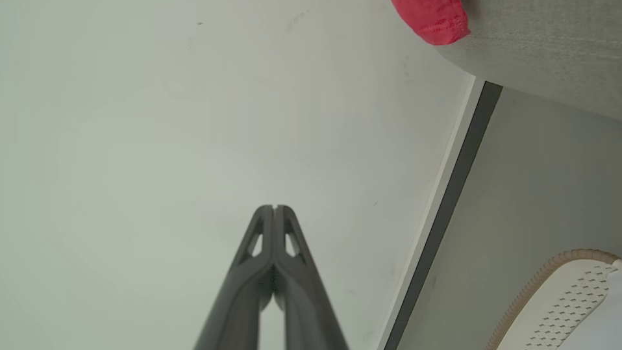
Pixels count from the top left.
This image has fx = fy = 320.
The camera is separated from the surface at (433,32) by 26.8 cm.
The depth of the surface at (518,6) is 22.6 cm.
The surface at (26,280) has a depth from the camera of 69.2 cm.
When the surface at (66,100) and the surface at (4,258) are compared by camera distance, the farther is the surface at (4,258).
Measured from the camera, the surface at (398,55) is 62.0 cm away.
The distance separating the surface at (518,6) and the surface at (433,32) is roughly 5.9 cm.
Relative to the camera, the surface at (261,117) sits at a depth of 62.9 cm.
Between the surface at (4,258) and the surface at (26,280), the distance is 7.5 cm.
